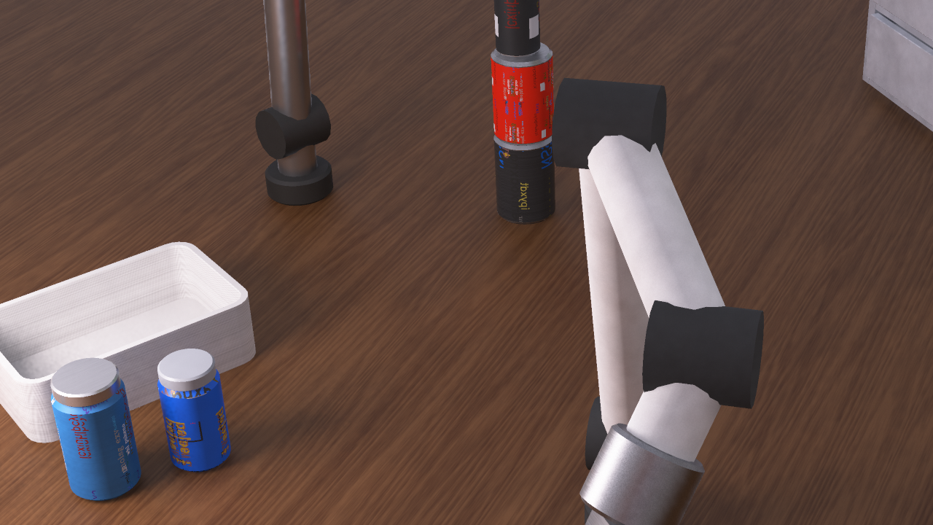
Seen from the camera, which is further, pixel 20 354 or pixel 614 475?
pixel 20 354

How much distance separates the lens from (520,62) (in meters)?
1.89

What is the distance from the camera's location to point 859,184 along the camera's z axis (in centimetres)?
205.1

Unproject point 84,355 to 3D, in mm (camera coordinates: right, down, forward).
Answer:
(-427, 104, 1794)

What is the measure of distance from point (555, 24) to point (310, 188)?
655 mm

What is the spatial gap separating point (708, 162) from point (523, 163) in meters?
0.30

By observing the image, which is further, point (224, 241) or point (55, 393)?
point (224, 241)

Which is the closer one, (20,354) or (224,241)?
(20,354)

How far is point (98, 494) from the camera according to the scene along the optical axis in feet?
5.14

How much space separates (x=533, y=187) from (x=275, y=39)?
366 mm

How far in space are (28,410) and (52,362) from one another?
146mm

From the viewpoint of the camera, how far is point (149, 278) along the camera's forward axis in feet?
6.07

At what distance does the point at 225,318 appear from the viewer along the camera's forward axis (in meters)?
1.73

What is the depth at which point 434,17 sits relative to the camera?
259.0 cm

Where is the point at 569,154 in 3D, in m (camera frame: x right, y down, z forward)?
(0.076, -0.079, 1.175)

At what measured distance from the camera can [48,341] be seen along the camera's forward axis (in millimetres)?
1805

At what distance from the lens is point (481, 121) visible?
2.26 meters

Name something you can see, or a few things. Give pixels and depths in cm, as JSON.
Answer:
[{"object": "bin", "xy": [116, 321], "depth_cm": 184.8}, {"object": "jar", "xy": [193, 410], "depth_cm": 156.3}]
